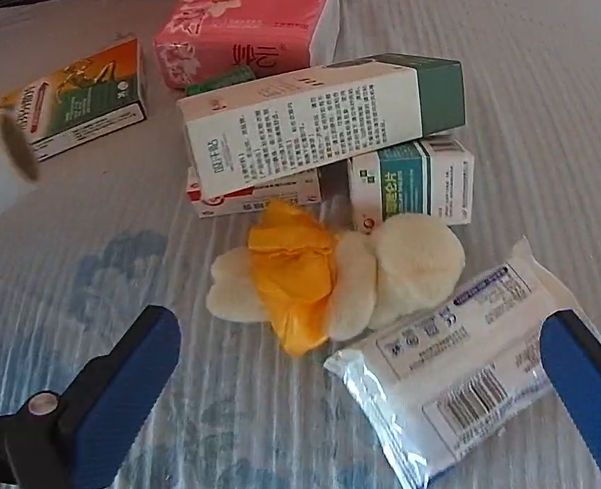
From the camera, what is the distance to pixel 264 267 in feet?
0.634

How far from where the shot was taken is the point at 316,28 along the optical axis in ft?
0.826

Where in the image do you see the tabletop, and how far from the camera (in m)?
(570, 102), 0.262 m

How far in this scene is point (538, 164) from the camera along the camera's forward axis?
0.238 meters

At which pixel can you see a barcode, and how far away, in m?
(474,401), 0.162 m

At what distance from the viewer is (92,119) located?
0.916ft

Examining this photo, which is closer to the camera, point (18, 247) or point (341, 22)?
point (18, 247)

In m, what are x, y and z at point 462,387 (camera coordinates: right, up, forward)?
(0.065, -0.061, 0.166)

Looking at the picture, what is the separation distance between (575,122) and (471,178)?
0.436ft

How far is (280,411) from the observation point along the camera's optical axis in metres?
0.191

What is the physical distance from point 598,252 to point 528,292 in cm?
6.8

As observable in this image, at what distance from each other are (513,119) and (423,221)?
5.34 inches

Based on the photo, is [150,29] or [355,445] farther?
[150,29]

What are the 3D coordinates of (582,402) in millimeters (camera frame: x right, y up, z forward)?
(64, -40, 83)

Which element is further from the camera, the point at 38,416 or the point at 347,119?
the point at 347,119

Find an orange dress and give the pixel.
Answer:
[326, 274]

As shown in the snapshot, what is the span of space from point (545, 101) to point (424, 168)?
150 millimetres

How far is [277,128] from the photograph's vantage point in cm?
18.3

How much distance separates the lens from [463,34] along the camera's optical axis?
309mm

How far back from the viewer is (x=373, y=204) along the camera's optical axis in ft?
0.664
